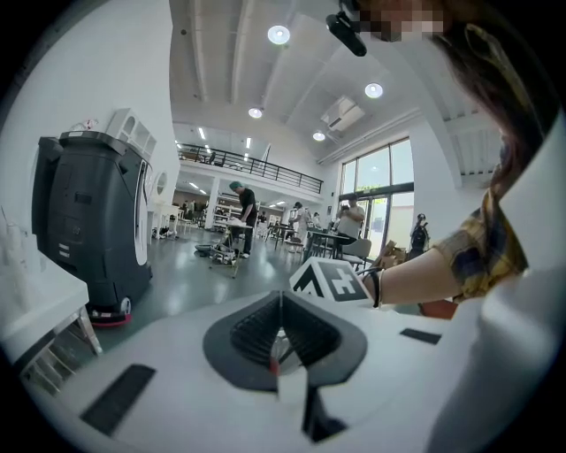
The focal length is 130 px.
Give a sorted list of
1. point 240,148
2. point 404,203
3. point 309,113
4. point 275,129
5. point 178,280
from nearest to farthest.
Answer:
point 178,280 < point 404,203 < point 309,113 < point 275,129 < point 240,148

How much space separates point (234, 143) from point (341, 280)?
23.438 feet

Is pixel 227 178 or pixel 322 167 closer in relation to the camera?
pixel 227 178

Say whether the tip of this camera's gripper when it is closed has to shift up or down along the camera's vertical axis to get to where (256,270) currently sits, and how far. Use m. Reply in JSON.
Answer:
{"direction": "down", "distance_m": 0.611}

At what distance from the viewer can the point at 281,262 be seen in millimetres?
2694

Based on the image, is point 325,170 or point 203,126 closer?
point 203,126

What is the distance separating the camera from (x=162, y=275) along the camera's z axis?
108.6 cm

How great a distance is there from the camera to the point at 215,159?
16.549 ft

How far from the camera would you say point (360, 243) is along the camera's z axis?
1718mm

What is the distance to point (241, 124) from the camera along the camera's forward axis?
4688mm

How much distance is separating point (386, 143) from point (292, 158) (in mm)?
3845

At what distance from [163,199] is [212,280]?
102.27 inches

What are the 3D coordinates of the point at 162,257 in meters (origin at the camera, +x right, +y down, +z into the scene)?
(-1.659, 0.423, 1.489)

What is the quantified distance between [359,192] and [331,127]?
256.0 centimetres

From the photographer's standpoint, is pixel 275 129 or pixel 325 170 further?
pixel 325 170

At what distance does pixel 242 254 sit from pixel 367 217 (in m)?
4.335

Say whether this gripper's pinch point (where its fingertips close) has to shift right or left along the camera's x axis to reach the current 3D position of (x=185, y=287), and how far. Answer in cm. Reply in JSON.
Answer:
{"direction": "left", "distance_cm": 92.5}

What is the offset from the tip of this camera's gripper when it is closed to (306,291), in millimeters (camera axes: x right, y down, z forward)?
(21, 20, 32)

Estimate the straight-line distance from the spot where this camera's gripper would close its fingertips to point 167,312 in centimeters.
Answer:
113.2

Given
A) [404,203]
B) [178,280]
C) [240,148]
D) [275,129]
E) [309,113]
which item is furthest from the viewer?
[240,148]

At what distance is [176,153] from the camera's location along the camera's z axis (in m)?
2.523

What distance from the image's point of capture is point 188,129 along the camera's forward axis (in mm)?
4549

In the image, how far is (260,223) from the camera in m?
5.827

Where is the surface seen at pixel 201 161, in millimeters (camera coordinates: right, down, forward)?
(-3229, -2659, 4648)

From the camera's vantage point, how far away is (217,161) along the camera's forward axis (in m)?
5.059

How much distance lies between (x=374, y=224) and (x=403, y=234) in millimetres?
1108

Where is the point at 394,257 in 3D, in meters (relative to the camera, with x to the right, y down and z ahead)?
(2.771, 0.756, 2.634)
